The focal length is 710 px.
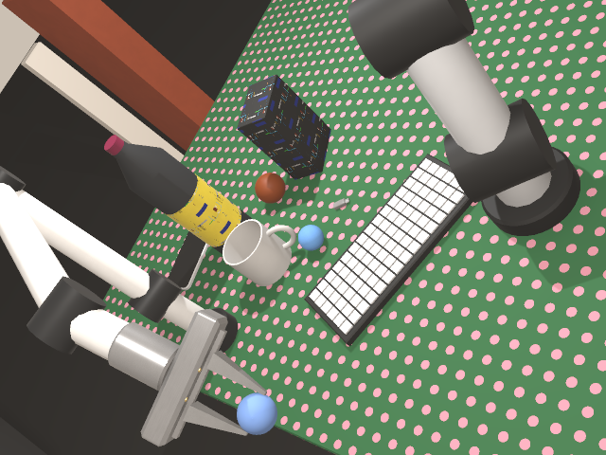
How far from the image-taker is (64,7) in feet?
6.860

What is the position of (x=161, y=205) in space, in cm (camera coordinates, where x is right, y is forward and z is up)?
(-24.0, 120.0, 3.8)

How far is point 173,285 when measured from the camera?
109.8cm

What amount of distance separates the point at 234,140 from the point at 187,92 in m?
0.949

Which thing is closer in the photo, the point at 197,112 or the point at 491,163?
the point at 491,163

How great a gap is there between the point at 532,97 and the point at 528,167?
25.2 centimetres

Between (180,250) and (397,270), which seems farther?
(180,250)

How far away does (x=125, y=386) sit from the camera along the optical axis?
7.918 feet

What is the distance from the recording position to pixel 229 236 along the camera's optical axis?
47.91 inches

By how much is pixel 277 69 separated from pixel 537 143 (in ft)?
2.781

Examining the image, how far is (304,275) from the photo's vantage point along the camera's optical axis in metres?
1.165

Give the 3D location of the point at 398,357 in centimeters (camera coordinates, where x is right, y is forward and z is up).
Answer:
(12.9, 96.1, -17.7)

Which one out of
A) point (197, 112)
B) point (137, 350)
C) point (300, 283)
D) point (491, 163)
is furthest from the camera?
point (197, 112)

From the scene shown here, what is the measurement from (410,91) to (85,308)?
71.3 cm

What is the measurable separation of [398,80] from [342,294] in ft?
1.436

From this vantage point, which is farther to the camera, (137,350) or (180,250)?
(180,250)

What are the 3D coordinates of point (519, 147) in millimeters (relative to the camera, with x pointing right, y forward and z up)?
(255, 833, 94)

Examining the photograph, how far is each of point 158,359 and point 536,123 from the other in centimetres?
53.2

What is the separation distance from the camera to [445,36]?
74.9 centimetres

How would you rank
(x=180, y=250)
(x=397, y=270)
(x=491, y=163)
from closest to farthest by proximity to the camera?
(x=491, y=163) < (x=397, y=270) < (x=180, y=250)

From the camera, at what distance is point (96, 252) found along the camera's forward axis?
3.493ft

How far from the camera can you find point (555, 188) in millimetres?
900

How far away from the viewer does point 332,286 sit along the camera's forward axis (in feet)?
3.574
